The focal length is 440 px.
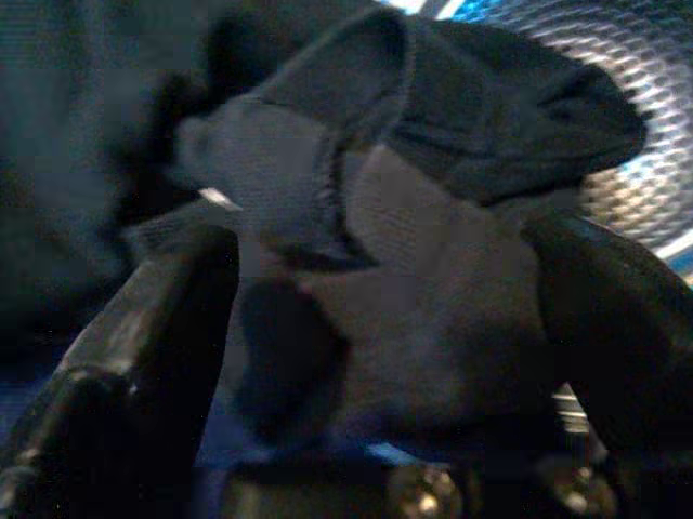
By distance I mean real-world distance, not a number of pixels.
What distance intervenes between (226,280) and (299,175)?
32 mm

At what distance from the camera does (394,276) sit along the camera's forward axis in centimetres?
9.7

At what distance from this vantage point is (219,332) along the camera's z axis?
0.090 m

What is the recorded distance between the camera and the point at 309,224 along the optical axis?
4.21 inches

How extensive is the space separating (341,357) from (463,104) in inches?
3.00

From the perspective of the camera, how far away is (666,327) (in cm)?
6.2

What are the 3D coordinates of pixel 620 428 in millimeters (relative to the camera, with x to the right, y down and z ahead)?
(45, 29, 71)

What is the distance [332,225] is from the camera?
10.3 cm

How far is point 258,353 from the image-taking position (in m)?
0.105

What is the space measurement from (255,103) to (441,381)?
8.2 centimetres

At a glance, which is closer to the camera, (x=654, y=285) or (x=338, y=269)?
(x=654, y=285)

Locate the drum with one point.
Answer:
(638, 163)

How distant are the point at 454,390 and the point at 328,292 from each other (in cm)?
3.7

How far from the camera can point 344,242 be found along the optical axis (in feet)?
0.337

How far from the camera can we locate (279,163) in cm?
10.8

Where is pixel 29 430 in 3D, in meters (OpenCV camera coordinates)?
(-0.037, 0.021, 0.052)

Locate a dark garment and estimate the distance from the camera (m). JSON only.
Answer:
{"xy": [433, 217], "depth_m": 0.097}

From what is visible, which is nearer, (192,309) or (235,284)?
(192,309)
